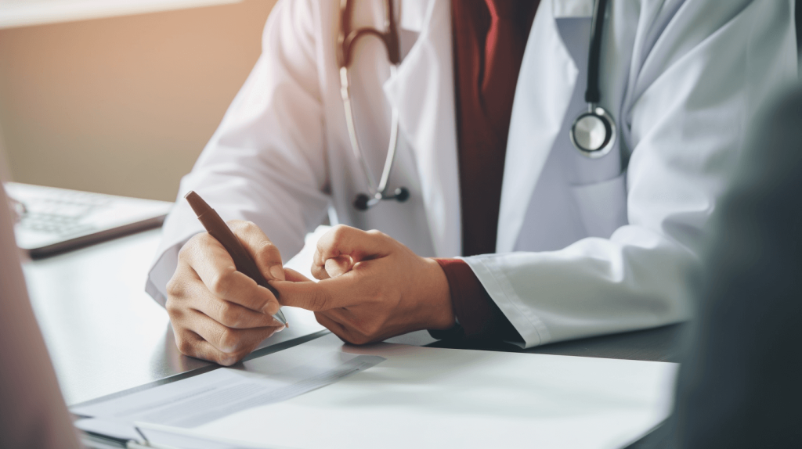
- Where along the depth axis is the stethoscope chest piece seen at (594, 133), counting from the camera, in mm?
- Roughly 720 millimeters from the viewpoint.
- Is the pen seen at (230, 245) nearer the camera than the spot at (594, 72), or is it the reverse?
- Should be the pen seen at (230, 245).
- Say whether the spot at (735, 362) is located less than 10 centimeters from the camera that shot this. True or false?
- false
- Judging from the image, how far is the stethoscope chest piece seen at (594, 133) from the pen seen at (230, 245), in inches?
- About 13.2 inches apart.
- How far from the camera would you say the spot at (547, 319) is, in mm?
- About 566 millimeters.
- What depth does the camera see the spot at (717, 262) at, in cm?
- Depth: 28.4 centimeters.
